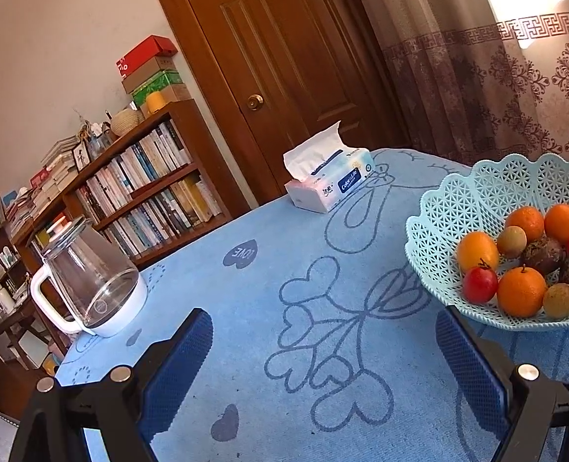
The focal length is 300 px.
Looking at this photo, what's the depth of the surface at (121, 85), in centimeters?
approximately 120.2 centimeters
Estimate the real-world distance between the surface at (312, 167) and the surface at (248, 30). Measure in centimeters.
approximately 102.5 centimeters
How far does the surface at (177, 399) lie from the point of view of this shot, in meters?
approximately 0.082 meters
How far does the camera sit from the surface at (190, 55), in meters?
approximately 1.175 meters
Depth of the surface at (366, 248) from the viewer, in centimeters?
approximately 33.6 centimeters
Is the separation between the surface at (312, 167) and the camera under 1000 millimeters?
yes
